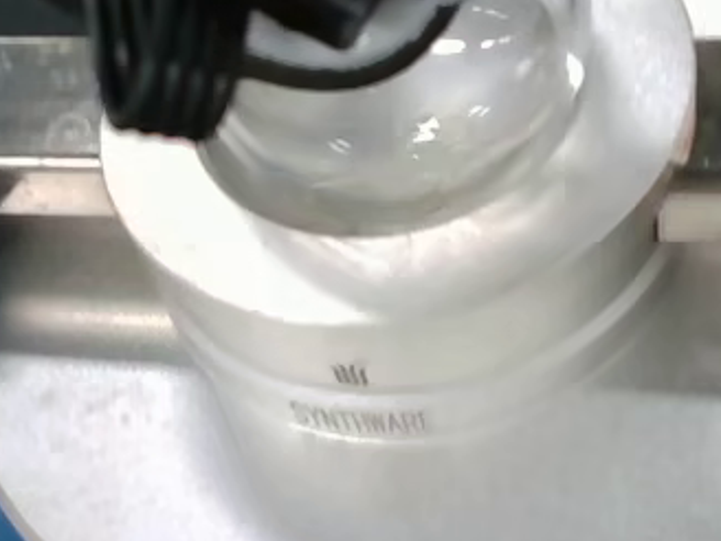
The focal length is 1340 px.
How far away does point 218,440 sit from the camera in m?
0.180

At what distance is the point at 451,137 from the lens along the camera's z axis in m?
0.156

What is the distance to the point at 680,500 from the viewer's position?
0.534 ft

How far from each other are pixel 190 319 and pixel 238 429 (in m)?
0.017

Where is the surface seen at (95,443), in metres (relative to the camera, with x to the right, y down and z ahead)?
(-0.036, 0.024, 0.183)

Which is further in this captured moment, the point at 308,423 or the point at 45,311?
the point at 45,311

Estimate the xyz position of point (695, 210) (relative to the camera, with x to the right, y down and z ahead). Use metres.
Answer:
(0.041, -0.007, 0.166)

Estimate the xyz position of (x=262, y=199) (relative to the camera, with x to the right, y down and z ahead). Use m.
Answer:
(-0.012, -0.009, 0.166)

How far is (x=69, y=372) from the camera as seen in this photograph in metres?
0.191

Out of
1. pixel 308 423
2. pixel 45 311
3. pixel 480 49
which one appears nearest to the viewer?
pixel 480 49

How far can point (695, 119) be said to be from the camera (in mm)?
167

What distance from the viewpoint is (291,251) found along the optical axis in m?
0.164

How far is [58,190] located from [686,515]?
0.312 ft

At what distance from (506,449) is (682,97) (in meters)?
0.049

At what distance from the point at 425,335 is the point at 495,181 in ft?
0.066

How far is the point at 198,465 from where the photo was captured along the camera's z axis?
17.8 centimetres

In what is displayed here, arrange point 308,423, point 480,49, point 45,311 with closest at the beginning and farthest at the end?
point 480,49
point 308,423
point 45,311

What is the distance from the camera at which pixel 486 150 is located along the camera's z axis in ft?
0.517

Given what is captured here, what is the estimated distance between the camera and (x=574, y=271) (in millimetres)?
158

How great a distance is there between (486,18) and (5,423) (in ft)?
0.287

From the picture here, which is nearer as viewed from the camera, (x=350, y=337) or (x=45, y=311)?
(x=350, y=337)

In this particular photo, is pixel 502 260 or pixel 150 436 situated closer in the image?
pixel 502 260
